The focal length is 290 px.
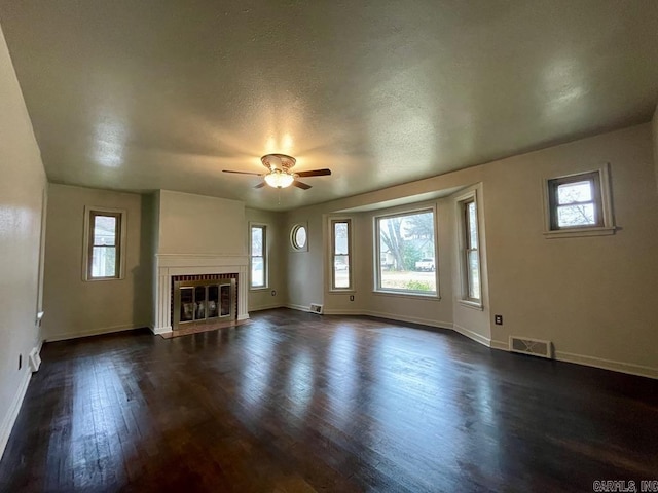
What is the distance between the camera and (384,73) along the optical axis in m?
2.03

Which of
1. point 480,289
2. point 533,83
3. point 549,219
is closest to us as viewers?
point 533,83

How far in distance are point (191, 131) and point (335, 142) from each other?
145cm

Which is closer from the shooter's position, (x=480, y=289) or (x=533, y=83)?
(x=533, y=83)

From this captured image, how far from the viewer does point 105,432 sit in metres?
2.07

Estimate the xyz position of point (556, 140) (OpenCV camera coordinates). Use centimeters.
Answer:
(254, -119, 326)

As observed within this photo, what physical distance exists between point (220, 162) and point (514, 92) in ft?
10.6

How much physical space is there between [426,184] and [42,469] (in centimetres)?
503

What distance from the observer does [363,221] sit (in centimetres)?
643

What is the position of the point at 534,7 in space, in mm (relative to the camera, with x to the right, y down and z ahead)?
(1081, -1259, 1539)

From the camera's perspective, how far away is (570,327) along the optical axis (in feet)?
11.0

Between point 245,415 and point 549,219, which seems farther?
point 549,219

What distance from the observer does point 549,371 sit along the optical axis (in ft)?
10.1

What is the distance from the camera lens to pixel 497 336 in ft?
12.7

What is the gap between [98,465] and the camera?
1735 mm

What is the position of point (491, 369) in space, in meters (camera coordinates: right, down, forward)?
(1.77, 1.34, 3.18)

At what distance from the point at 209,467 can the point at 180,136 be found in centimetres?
283

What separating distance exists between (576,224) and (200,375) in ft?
14.8

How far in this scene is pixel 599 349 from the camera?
3.16 m

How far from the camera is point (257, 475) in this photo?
1.66m

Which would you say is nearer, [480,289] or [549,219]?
[549,219]

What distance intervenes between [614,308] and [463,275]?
6.12 feet

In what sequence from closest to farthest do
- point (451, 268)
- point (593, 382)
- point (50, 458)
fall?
point (50, 458), point (593, 382), point (451, 268)
